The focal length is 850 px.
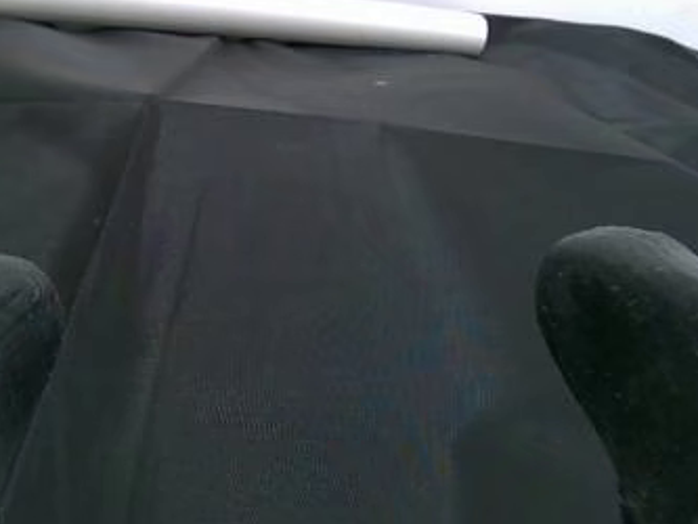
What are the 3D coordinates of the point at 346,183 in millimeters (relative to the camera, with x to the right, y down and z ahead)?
(-1, -29, 316)

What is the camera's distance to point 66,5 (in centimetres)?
48.6

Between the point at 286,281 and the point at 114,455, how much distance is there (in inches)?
3.34

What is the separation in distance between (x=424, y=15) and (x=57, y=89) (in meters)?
0.26

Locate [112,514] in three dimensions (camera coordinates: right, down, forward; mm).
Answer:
(-46, 49, 165)

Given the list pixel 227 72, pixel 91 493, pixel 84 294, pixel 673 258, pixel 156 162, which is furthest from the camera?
pixel 227 72

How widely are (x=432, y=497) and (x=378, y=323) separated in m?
0.06

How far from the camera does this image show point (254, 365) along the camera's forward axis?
212mm

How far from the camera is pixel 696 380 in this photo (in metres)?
0.08

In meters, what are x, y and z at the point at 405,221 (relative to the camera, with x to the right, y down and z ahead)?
(0.019, -0.014, 0.295)

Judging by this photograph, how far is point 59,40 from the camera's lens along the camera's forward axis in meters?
0.44

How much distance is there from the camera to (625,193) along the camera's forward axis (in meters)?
0.34

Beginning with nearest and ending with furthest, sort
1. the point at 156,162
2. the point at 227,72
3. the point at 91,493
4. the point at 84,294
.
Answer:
the point at 91,493 → the point at 84,294 → the point at 156,162 → the point at 227,72

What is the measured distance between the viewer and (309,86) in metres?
0.42

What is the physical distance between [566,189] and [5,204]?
20.8 centimetres

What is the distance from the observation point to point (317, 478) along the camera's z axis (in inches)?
7.23

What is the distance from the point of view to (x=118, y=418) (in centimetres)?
18.8

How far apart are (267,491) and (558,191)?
199mm

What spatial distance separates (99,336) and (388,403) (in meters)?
0.07

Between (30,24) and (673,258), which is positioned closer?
(673,258)

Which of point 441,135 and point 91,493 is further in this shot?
point 441,135

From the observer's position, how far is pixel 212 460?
18.2 centimetres

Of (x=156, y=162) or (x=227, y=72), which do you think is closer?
(x=156, y=162)
